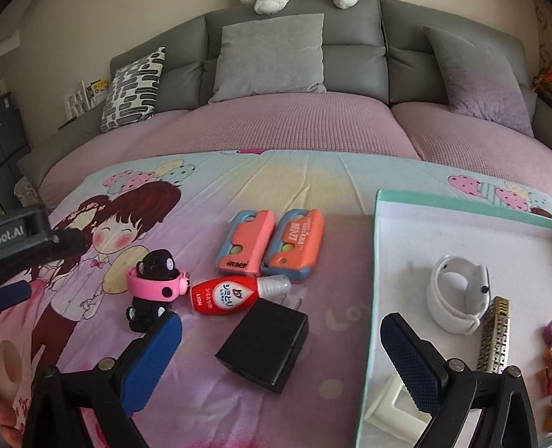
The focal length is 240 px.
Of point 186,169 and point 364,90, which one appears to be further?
point 364,90

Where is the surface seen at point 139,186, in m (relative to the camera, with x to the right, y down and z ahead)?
(-0.218, -0.064, 0.341)

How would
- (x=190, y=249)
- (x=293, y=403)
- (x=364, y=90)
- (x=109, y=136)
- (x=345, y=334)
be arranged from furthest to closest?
(x=109, y=136) → (x=364, y=90) → (x=190, y=249) → (x=345, y=334) → (x=293, y=403)

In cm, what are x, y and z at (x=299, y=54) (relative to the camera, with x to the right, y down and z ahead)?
(7.5, -57.6, 66.1)

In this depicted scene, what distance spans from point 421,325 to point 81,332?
11.72 inches

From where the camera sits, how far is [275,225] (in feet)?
0.727

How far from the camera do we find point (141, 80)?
820 millimetres

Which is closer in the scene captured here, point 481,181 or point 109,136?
point 481,181

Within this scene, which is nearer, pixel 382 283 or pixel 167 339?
pixel 167 339

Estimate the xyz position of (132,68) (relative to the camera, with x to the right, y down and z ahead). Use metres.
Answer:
(-0.680, -0.762, 0.825)

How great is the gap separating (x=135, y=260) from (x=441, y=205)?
1.040ft

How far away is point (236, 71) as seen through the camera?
27.80 inches

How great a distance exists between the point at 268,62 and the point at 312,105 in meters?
0.287

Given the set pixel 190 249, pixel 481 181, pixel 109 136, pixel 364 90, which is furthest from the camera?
pixel 109 136

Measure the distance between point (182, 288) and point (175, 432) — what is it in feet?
0.360

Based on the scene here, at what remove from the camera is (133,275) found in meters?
0.175

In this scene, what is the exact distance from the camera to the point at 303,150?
0.365 meters

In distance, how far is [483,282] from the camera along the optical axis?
4.42 inches

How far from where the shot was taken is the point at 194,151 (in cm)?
45.6

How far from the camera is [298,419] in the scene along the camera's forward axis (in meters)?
0.108

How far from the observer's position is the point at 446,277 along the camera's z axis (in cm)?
15.8

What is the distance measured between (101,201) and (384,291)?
0.420 m

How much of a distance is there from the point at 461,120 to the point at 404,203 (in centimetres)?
54.5
